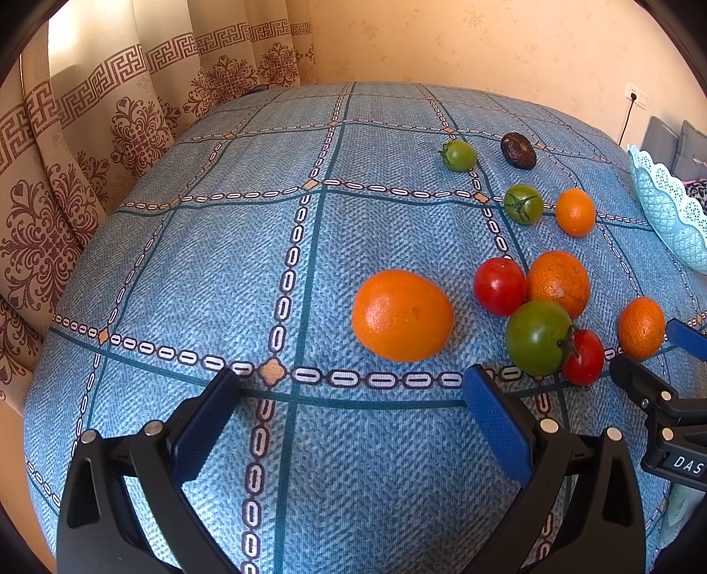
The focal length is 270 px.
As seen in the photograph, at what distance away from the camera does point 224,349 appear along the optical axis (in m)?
0.12

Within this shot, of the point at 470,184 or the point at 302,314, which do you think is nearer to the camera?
the point at 302,314

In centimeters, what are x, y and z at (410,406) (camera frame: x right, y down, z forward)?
(2.5, 4.7, 10.3)

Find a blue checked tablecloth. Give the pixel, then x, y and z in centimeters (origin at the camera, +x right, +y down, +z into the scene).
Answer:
[309, 265], at (-2.2, -1.4, 14.4)

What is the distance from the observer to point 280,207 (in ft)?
0.58

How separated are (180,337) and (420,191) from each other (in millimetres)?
181

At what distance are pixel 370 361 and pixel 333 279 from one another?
0.153ft

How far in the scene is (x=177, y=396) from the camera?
0.340ft

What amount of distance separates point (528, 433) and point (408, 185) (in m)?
0.18

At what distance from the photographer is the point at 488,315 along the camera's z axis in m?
0.13

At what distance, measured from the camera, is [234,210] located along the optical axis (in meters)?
0.18

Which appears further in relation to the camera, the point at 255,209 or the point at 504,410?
the point at 255,209

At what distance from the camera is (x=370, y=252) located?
15.0cm

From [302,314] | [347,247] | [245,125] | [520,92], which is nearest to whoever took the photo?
[302,314]

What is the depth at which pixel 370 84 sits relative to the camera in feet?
1.27

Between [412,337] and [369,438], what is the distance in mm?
44

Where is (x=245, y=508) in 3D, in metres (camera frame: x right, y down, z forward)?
(-0.042, 0.086, 0.076)

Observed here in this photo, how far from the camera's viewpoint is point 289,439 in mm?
95
